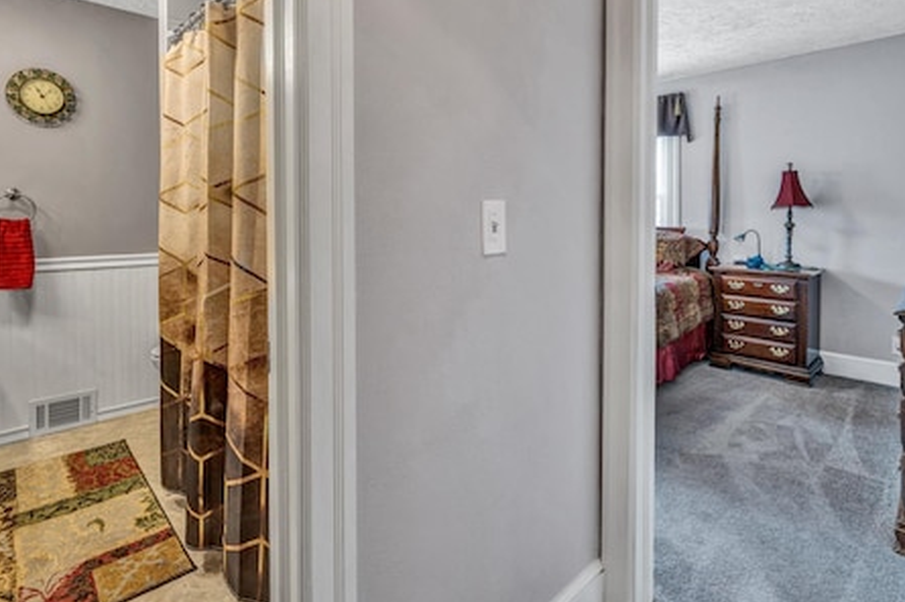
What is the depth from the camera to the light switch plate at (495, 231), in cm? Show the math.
Edge pixels: (493, 199), (495, 255)
True size across the view ~ 13.2 cm
Apparent size = sqrt((495 - 493)**2 + (255 - 199)**2) = 56 px
Focal length ~ 520 px
Depth = focal length * true size / apparent size = 520 * 13.2 / 56 = 122.6 cm
